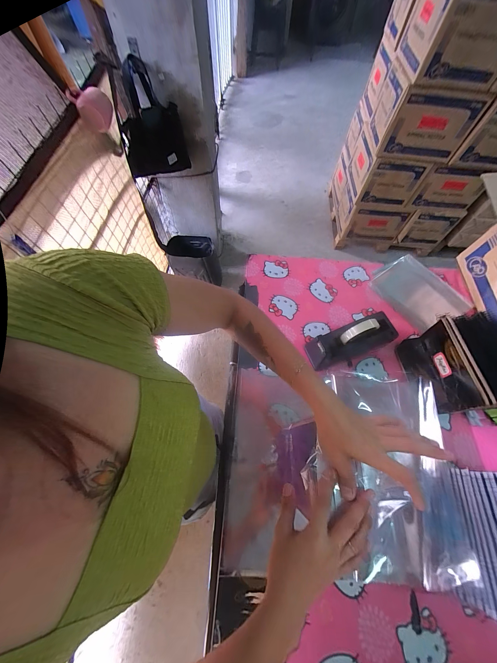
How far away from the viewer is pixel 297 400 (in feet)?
1.920

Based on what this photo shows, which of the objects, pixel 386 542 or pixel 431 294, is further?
pixel 431 294

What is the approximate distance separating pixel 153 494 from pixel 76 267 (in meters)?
0.224

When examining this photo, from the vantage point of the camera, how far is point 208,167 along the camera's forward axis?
124.3 centimetres

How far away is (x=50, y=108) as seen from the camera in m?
0.708

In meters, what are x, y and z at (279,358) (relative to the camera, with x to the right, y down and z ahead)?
(0.050, 0.044, 0.385)

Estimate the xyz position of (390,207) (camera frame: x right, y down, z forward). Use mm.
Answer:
(1046, -918, 1744)

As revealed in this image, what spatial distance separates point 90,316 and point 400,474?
39.1 centimetres

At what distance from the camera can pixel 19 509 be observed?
153 mm

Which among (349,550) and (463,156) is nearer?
(349,550)

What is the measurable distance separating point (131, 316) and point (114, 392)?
0.073 metres

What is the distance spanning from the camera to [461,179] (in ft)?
5.133

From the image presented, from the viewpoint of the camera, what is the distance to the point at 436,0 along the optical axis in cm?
109.5

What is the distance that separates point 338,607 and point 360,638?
4.8cm

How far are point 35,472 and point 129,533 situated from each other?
103 mm

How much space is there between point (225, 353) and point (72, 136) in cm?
123.0

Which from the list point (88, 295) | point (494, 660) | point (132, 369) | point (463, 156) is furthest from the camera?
point (463, 156)

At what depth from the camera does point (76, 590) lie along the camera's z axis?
0.577 feet

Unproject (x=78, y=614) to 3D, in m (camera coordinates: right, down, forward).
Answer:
(-0.126, 0.210, 0.176)

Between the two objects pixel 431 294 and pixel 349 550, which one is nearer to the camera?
pixel 349 550

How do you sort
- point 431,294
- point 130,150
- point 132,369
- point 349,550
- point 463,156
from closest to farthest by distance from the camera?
point 132,369
point 349,550
point 431,294
point 130,150
point 463,156

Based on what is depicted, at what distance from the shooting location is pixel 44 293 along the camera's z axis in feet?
0.615

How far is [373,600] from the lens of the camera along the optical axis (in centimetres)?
43.9
